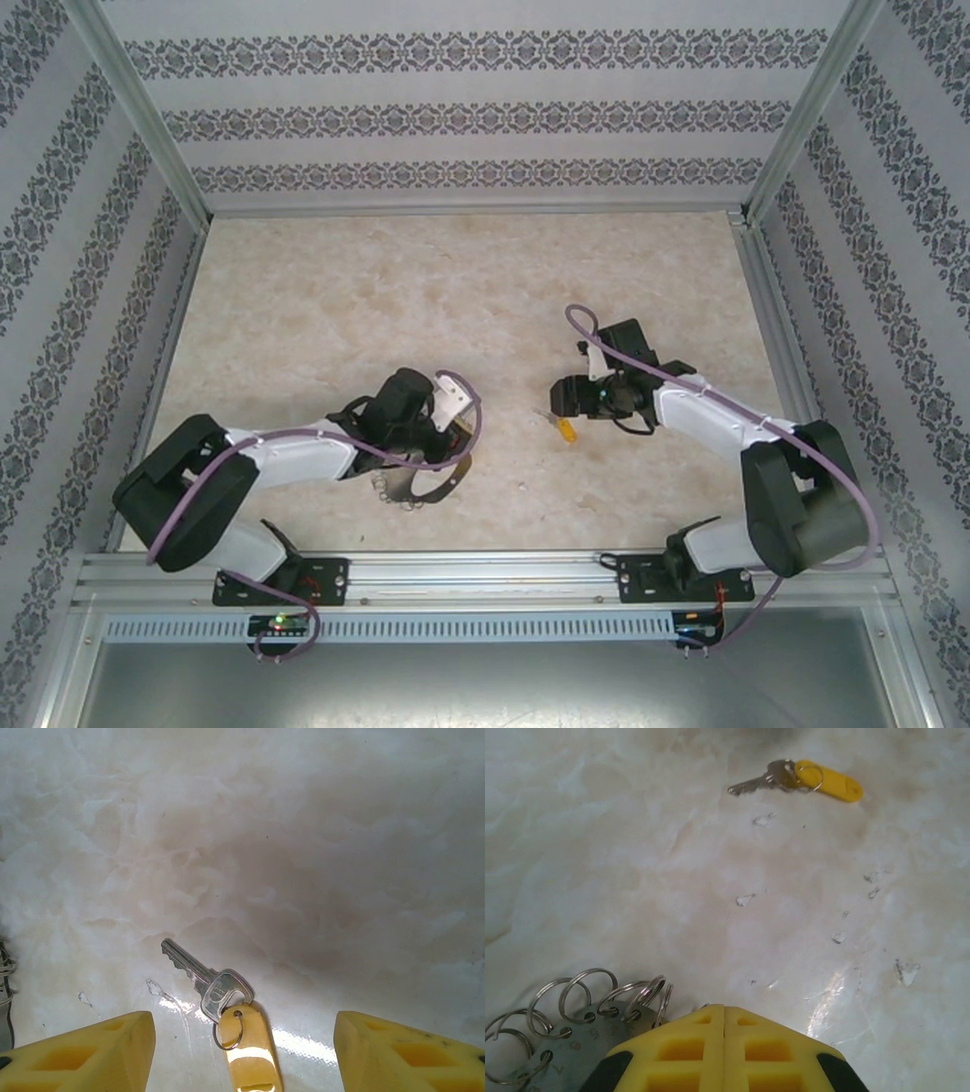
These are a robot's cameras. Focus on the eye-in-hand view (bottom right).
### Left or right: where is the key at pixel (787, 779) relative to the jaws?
right

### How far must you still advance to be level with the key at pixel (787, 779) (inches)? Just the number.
5.2

